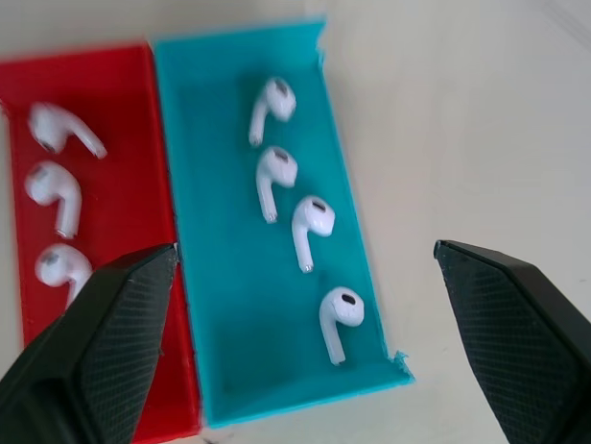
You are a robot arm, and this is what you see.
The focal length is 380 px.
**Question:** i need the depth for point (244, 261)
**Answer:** Roughly 19.4cm from the viewpoint.

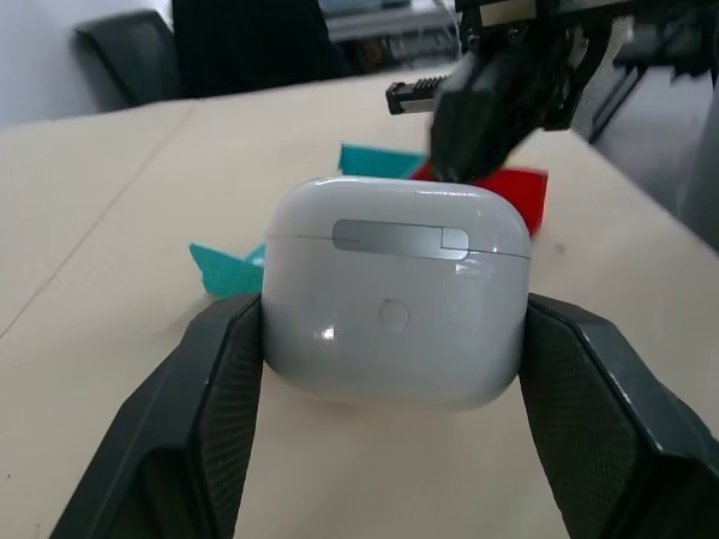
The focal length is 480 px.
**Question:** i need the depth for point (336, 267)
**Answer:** Roughly 8.9cm from the viewpoint.

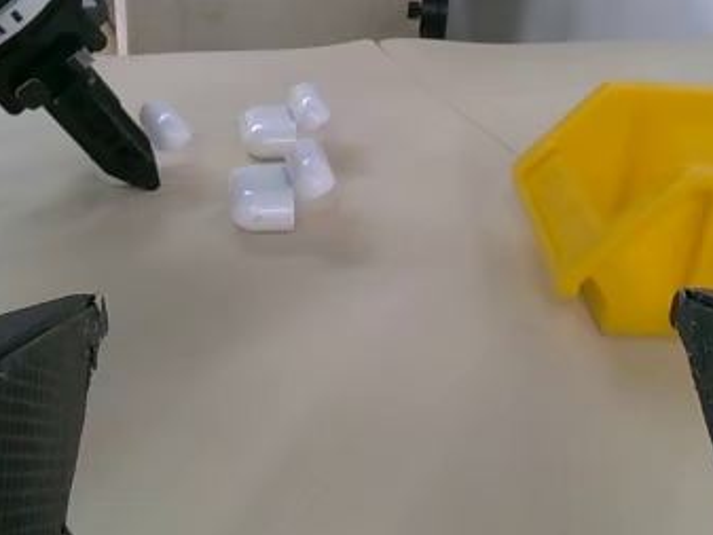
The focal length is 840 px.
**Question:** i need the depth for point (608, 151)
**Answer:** Roughly 42.8cm from the viewpoint.

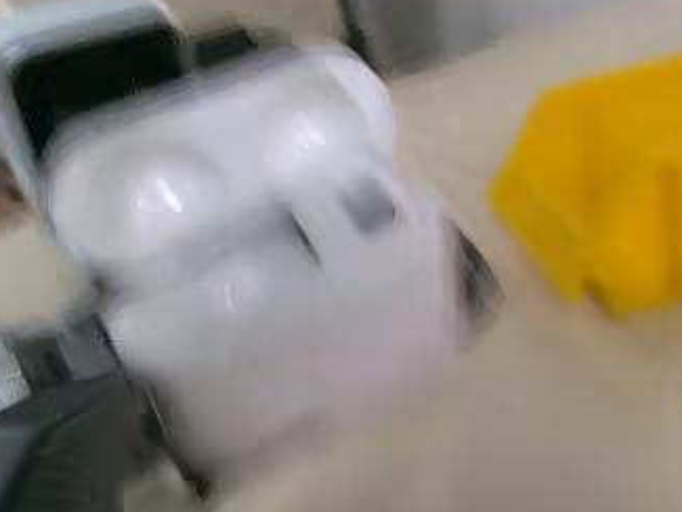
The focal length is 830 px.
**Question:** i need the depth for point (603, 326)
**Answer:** Roughly 38.2cm from the viewpoint.

